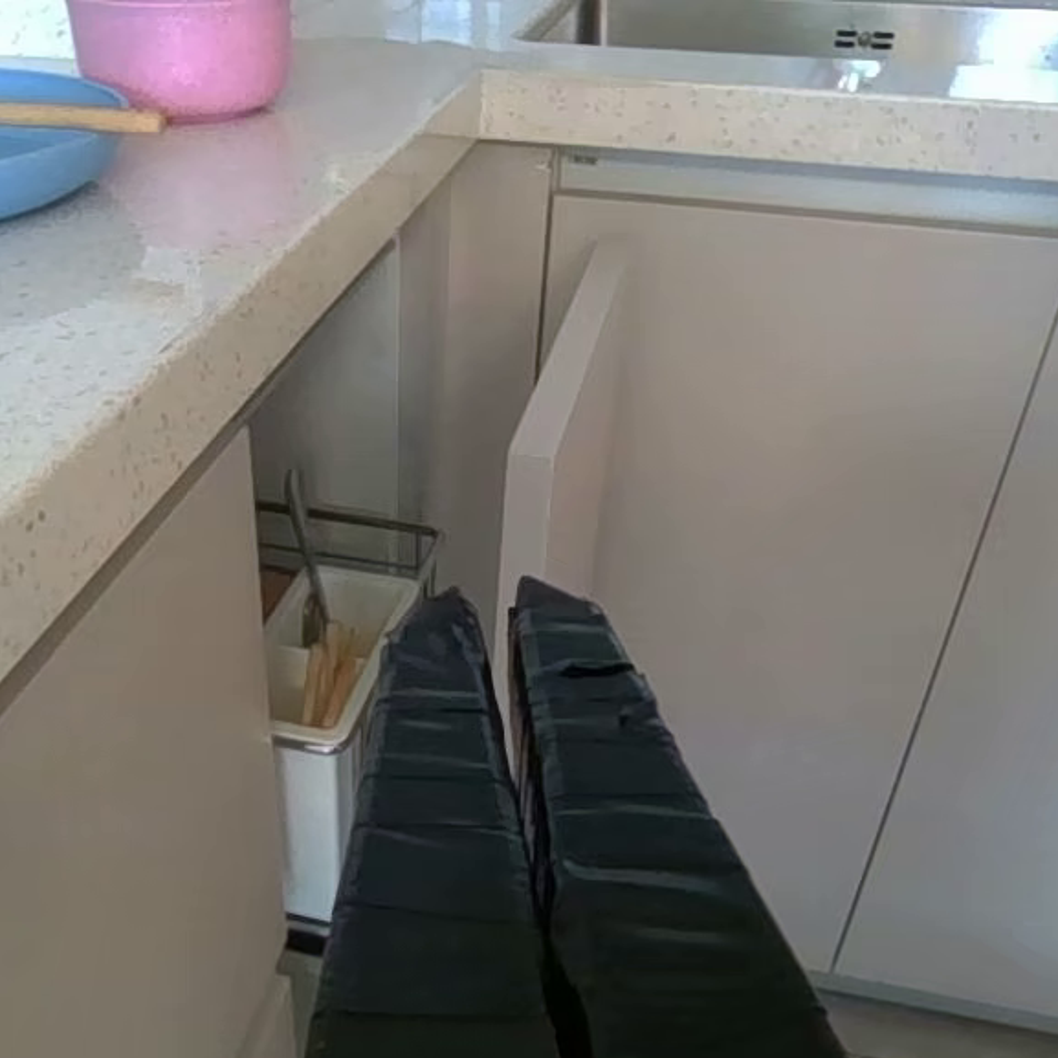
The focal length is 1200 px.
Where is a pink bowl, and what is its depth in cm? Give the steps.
Position in the image: (193, 57)
Edge pixels: (77, 60), (288, 60)
Apparent size = 288 - 77 = 211 px
Physical size ≈ 10.2 cm
Depth = focal length * physical size / apparent size = 1200 * 10.2 / 211 = 58.0 cm
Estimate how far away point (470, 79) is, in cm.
68.7
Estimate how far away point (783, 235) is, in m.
0.728
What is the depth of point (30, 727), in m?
0.360
